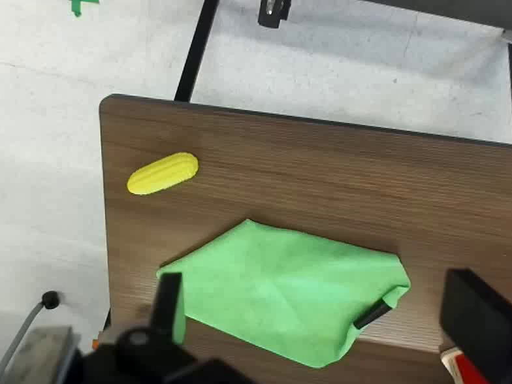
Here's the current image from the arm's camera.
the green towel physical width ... 265 mm
